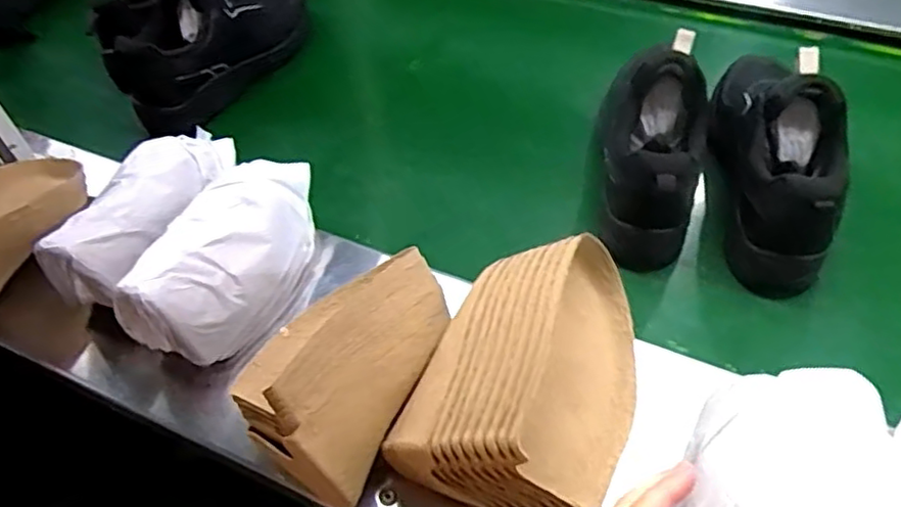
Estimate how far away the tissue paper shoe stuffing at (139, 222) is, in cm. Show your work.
Endpoints: (64, 298), (226, 138)
Physical size ≈ 21.7 cm
Apparent size = √((226 − 64)² + (298 − 138)²) = 228 px
Focal length ≈ 670 px
Distance = focal length × physical size / apparent size = 670 × 21.7 / 228 = 63.8 cm
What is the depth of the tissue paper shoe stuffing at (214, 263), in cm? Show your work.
Endpoints: (308, 162), (144, 345)
Physical size ≈ 22.2 cm
Apparent size = √((308 − 144)² + (345 − 162)²) = 246 px
Distance = focal length × physical size / apparent size = 670 × 22.2 / 246 = 60.5 cm
